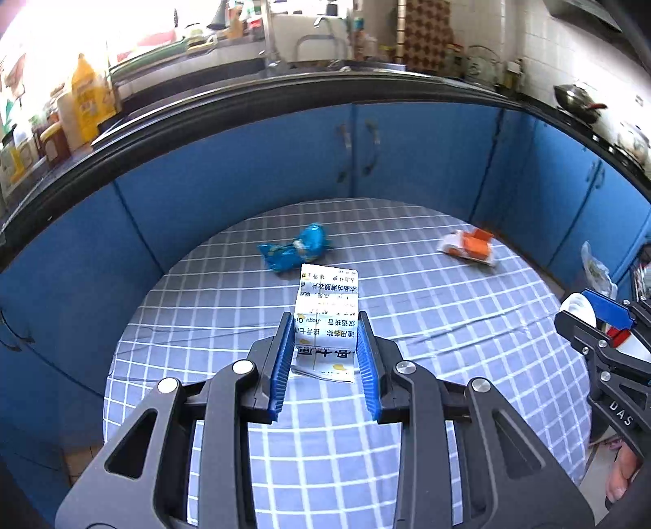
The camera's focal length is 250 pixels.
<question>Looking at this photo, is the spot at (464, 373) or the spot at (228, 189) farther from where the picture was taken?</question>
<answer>spot at (228, 189)</answer>
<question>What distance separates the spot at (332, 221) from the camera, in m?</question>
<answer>0.346</answer>
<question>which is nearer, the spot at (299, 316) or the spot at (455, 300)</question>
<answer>spot at (299, 316)</answer>
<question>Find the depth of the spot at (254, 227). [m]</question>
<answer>0.342</answer>
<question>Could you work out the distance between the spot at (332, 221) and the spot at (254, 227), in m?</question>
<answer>0.110</answer>
